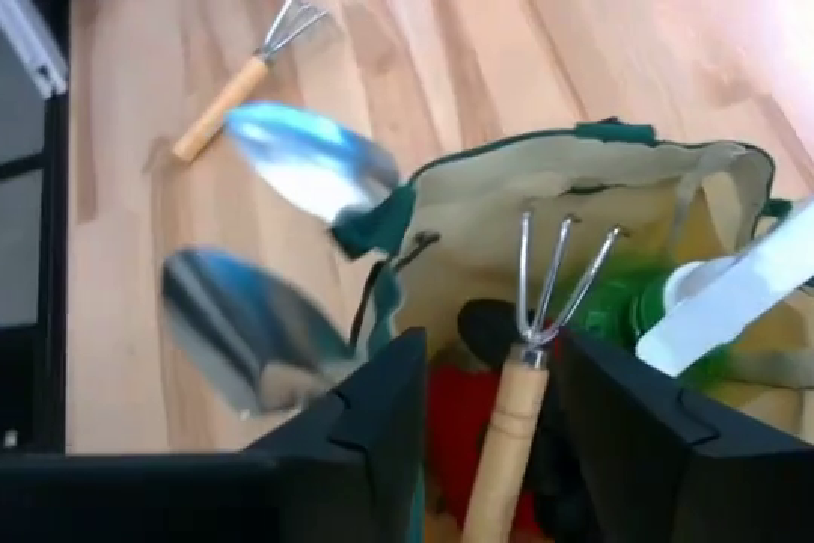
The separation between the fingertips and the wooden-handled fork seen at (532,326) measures 6.6 centimeters.
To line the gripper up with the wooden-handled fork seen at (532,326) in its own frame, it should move 1.6 centimeters right and 2.4 centimeters down.
